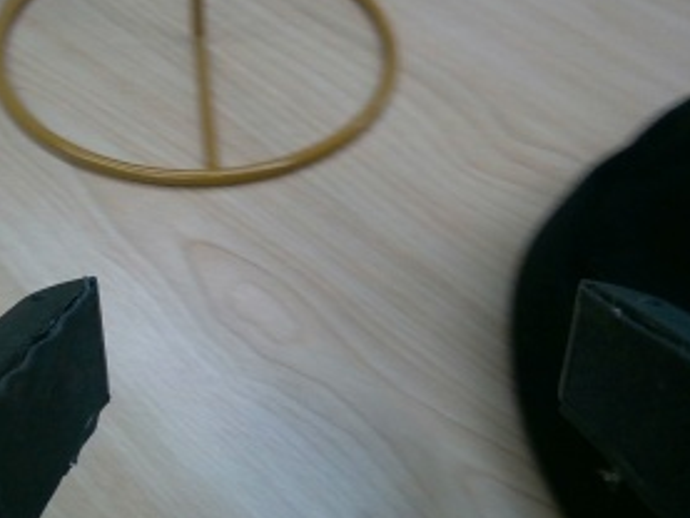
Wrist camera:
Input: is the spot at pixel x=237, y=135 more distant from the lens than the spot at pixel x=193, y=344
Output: Yes.
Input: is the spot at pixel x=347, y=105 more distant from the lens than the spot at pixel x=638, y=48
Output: No.
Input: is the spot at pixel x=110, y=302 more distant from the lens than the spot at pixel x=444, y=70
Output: No.
